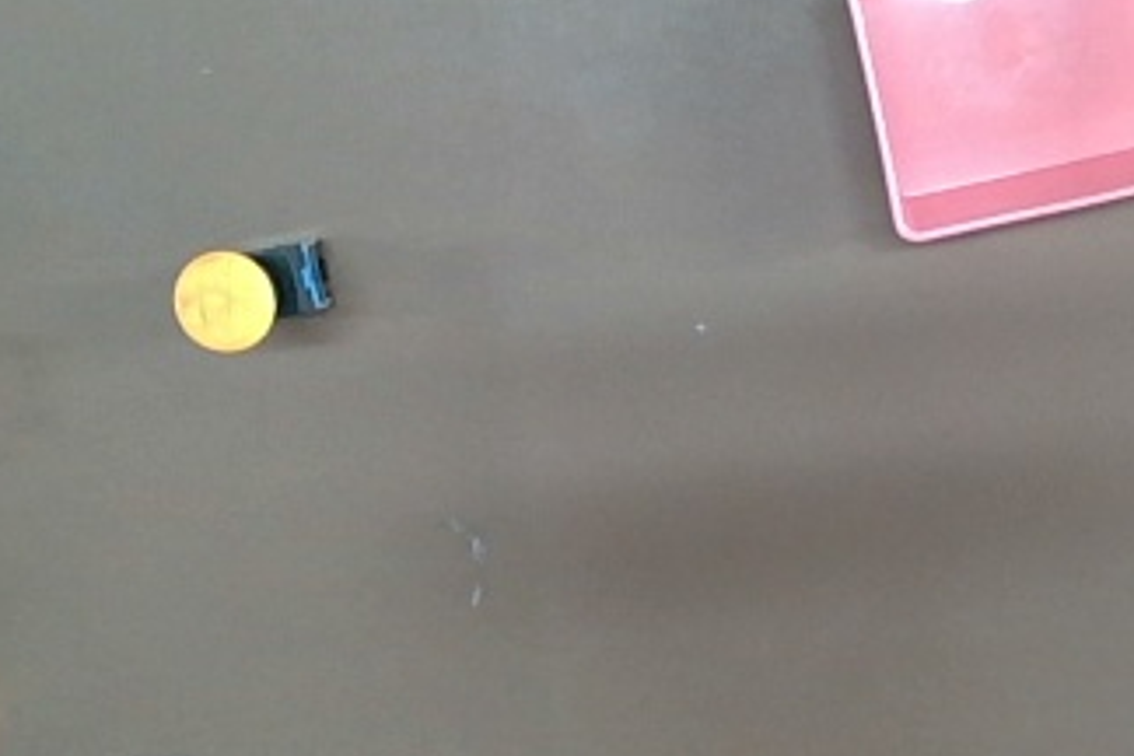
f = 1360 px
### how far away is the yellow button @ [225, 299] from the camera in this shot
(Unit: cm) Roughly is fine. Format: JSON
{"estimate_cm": 52}

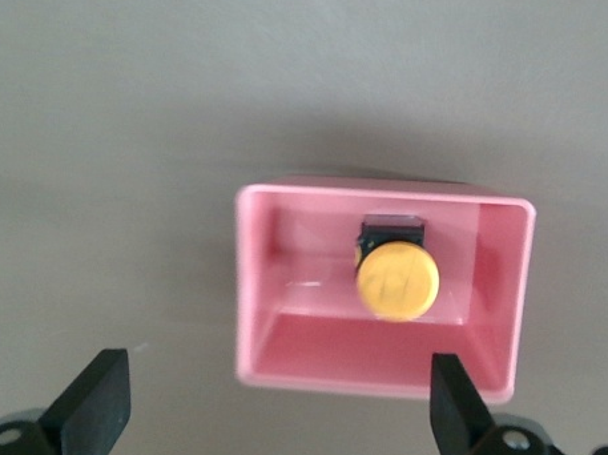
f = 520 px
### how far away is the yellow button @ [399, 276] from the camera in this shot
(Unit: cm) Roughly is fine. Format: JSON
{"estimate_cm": 25}

